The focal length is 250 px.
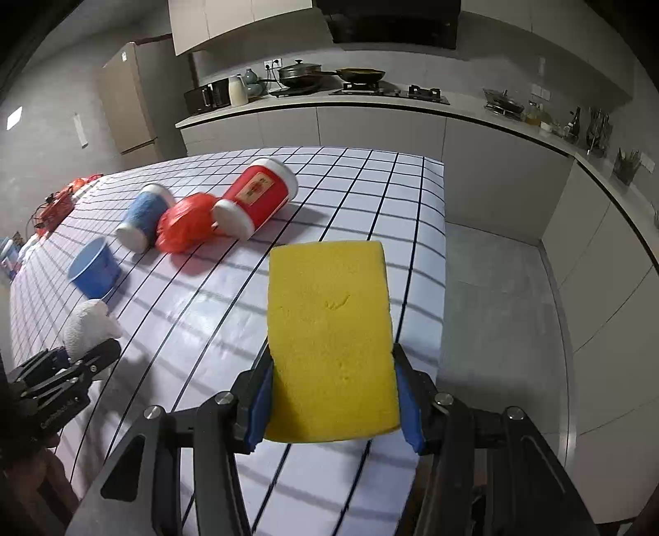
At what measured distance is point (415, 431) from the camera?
67mm

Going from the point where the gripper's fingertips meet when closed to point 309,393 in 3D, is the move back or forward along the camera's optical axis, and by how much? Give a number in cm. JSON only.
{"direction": "back", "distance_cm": 3.1}

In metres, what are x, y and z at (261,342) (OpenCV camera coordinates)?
(-0.052, 0.043, 0.179)

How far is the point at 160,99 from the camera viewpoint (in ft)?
4.317

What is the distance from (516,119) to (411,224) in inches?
66.32

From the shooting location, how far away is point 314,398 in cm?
9.7

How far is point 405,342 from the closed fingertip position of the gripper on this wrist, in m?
0.067

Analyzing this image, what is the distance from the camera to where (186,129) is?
1.536 metres

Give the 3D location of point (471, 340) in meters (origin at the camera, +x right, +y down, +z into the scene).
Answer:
(0.653, 0.262, 1.034)

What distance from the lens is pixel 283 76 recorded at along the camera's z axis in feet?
4.209

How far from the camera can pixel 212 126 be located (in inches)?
58.24

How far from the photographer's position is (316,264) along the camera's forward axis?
0.131m

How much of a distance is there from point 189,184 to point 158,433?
0.460 meters

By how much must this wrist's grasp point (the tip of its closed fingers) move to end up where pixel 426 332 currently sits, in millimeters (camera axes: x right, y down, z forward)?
(70, 0, 51)

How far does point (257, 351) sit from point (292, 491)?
101 mm

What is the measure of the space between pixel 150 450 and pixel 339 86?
6.741ft

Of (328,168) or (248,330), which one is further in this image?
(328,168)

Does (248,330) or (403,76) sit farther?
(403,76)

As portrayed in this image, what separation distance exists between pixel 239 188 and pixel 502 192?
1.589 metres

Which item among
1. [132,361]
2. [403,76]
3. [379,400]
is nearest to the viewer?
[379,400]

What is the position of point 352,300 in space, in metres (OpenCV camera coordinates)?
(0.010, 0.008, 0.121)

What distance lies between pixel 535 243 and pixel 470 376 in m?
1.175

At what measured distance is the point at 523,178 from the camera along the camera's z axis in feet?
3.559

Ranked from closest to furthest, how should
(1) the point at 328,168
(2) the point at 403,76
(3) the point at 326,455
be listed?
1. (3) the point at 326,455
2. (1) the point at 328,168
3. (2) the point at 403,76

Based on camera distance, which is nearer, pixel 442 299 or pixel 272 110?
pixel 442 299

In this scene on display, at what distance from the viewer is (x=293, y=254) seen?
0.133 m

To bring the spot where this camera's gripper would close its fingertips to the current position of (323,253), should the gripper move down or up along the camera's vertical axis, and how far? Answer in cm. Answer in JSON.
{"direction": "up", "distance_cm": 5.3}
